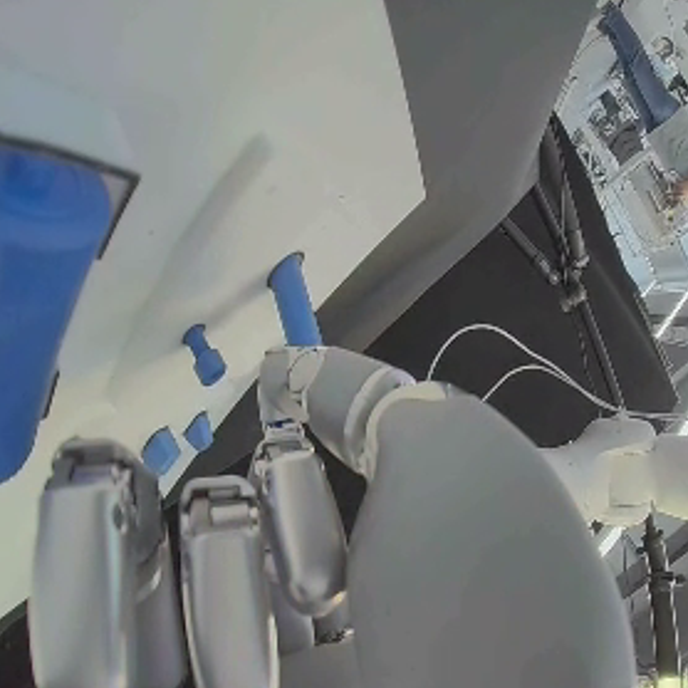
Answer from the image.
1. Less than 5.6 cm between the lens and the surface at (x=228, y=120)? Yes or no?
No
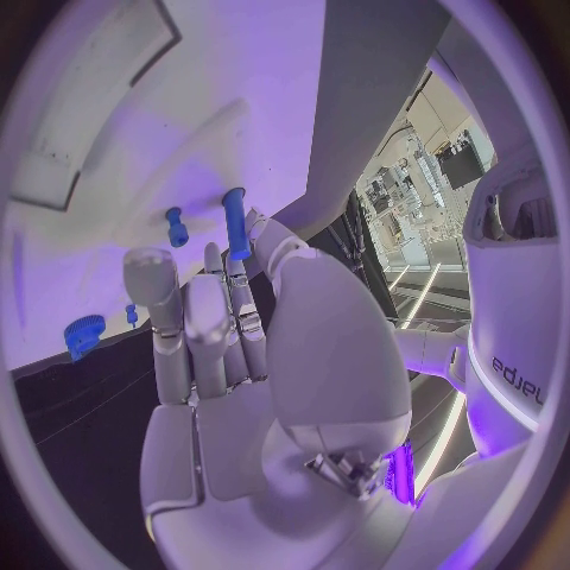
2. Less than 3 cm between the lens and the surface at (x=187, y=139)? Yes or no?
No
